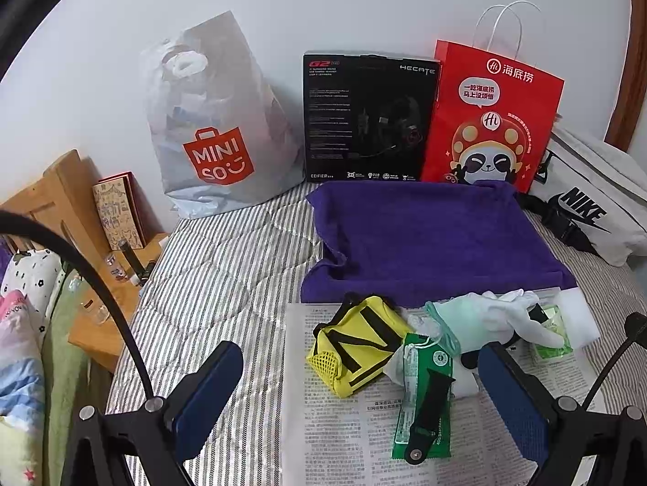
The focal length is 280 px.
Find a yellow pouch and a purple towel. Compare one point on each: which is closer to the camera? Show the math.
Yellow pouch: at (351, 349), depth: about 26.6 cm
Purple towel: at (412, 244), depth: about 38.9 cm
Comparison: 26.6 < 38.9
Answer: yellow pouch
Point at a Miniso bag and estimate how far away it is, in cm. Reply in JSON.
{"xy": [227, 148], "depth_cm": 32.3}
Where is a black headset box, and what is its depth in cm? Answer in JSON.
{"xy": [369, 105], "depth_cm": 38.9}
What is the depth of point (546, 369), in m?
0.261
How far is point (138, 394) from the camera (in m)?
0.213
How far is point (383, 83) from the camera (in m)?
0.363
